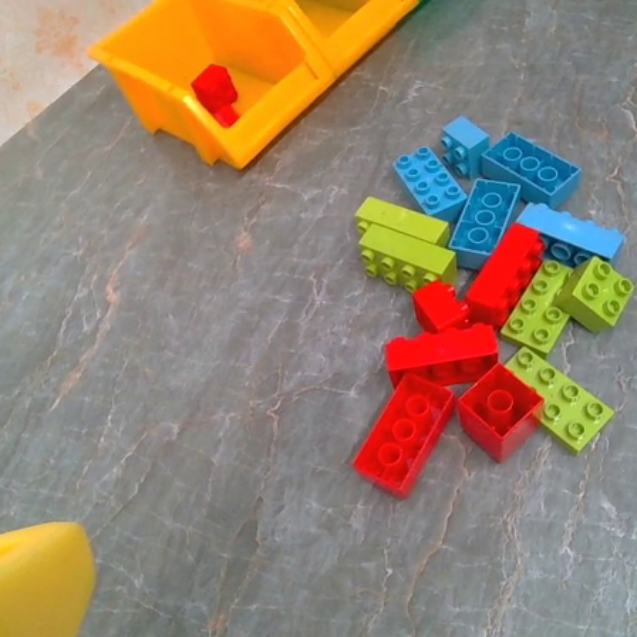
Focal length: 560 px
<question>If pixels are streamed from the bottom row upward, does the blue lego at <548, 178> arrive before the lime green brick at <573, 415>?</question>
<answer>no</answer>
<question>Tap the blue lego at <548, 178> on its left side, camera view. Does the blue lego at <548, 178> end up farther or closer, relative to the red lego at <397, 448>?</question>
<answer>farther</answer>
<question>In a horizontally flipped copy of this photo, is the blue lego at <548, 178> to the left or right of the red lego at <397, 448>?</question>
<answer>left</answer>
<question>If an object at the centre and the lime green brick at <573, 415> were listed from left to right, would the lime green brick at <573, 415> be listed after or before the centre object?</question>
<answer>after</answer>
